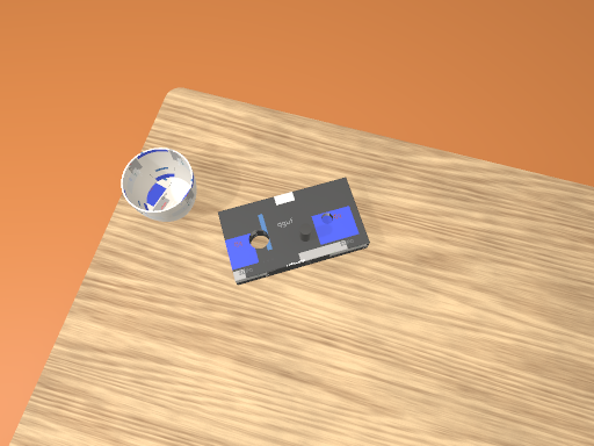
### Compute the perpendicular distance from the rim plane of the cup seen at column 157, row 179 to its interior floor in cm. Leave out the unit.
4.3

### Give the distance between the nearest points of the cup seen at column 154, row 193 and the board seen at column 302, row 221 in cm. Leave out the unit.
2.4

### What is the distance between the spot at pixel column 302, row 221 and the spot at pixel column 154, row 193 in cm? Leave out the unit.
14.7

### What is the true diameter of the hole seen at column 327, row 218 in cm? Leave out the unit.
1.1

